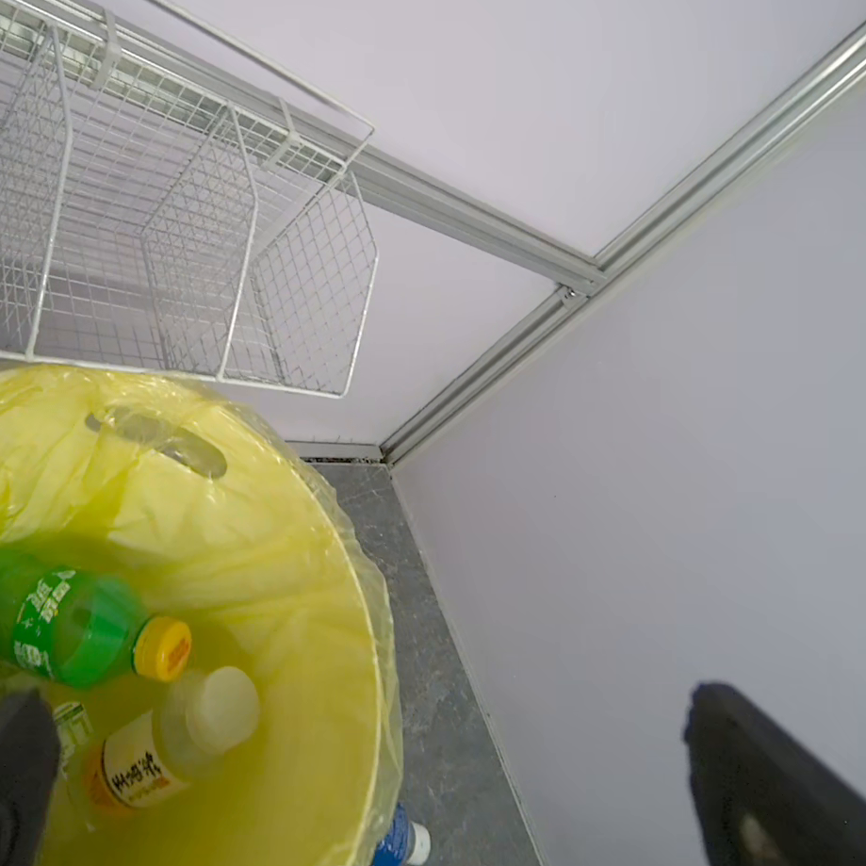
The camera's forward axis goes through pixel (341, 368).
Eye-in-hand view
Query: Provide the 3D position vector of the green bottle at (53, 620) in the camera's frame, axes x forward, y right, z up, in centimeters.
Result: 36.8, -17.6, -13.7
